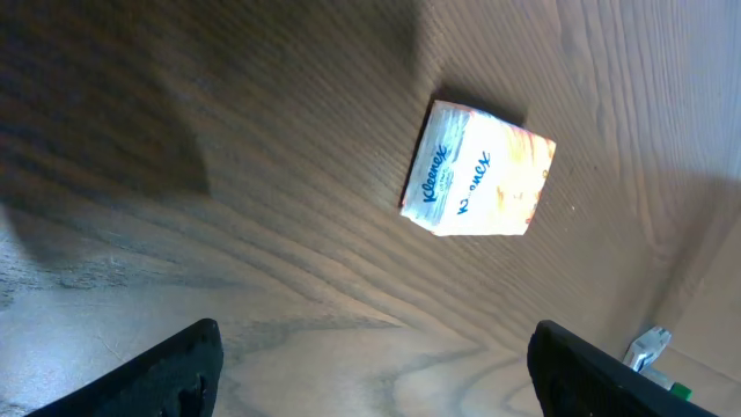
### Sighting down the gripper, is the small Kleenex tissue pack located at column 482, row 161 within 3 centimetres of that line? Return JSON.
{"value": false}

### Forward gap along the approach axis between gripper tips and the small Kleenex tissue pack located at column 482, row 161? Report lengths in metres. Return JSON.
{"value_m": 0.077}

